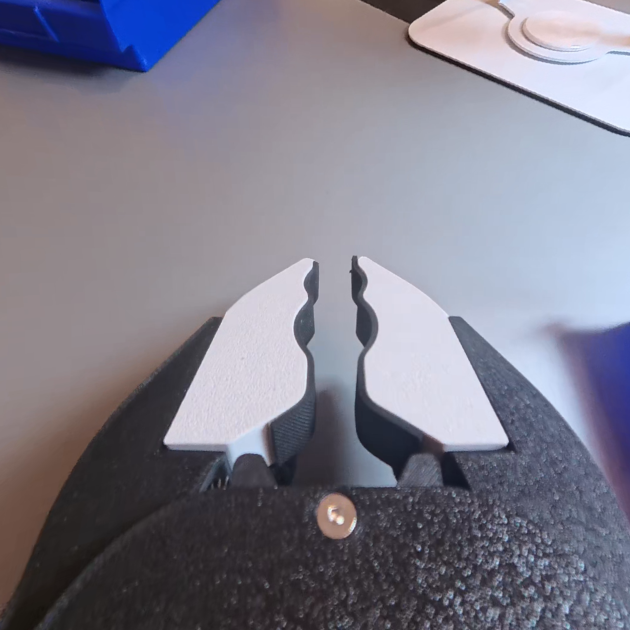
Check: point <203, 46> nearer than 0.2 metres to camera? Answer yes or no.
no

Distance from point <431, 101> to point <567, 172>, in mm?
Around 113 millimetres, point to point.

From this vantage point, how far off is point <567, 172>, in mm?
Roughly 203 millimetres from the viewpoint.

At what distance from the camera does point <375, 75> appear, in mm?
Around 257 millimetres.

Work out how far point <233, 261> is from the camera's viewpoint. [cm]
I'd estimate 19.6 centimetres.

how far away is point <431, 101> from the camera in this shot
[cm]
24.0 centimetres from the camera.

